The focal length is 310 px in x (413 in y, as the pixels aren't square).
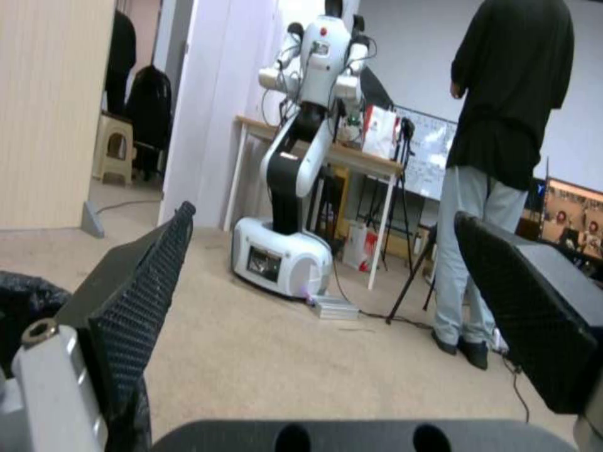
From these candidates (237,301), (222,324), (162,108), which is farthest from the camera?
(162,108)

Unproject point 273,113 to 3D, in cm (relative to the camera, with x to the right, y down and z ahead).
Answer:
(-23.7, -70.4, 256.2)

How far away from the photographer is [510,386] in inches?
51.50

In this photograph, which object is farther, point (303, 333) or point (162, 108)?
point (162, 108)

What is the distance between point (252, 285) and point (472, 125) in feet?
3.808

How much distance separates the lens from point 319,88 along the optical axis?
5.178 feet

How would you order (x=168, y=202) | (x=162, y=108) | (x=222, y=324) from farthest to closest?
(x=162, y=108), (x=168, y=202), (x=222, y=324)

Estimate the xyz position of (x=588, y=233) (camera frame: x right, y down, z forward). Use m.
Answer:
(1.706, 0.034, 1.805)

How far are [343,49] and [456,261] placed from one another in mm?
952

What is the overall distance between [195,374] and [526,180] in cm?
144.5

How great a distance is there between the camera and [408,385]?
1057 millimetres

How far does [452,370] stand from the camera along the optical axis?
1282 millimetres

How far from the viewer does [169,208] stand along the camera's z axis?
1.862 metres

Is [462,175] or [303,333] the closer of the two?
[303,333]

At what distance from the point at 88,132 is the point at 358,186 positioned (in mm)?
2927

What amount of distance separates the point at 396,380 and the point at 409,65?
3798mm

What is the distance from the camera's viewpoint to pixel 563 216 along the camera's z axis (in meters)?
1.854

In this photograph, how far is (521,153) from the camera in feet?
4.303

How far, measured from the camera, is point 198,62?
180.4 cm

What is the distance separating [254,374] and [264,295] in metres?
0.556

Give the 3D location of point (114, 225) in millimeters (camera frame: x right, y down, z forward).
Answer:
(-1031, -5, 1672)

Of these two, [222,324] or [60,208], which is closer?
[222,324]

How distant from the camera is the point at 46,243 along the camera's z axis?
1207 mm
